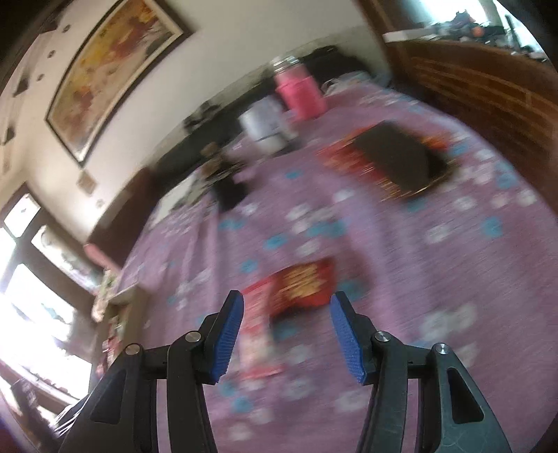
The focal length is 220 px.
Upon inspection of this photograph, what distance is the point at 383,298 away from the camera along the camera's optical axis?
0.499ft

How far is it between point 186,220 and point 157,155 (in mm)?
1677

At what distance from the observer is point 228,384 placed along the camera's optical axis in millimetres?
169

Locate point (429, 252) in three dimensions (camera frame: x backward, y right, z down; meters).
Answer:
(-0.152, 0.123, 0.011)

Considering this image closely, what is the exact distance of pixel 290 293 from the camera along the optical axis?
185mm

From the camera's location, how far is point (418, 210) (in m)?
0.182

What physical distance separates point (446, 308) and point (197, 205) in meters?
0.524

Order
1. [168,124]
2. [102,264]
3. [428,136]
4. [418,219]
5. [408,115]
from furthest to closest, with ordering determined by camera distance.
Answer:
1. [168,124]
2. [102,264]
3. [408,115]
4. [428,136]
5. [418,219]

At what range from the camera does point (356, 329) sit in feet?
0.246

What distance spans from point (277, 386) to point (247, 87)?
174.2cm

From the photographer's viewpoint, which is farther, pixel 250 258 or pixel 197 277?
pixel 197 277

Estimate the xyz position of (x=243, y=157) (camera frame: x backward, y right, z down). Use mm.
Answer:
(-483, -97, -197)

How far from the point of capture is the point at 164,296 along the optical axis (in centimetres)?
32.5

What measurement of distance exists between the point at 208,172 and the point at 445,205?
356 mm

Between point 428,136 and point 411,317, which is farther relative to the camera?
point 428,136

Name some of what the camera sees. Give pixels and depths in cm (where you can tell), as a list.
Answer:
- white cup [262, 124]: 38.0 cm
- red packet [347, 156]: 27.8 cm
- wooden headboard [488, 87]
- pink jar [298, 92]: 41.3 cm

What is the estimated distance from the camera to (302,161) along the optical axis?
0.338m

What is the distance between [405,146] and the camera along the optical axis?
22.5 cm
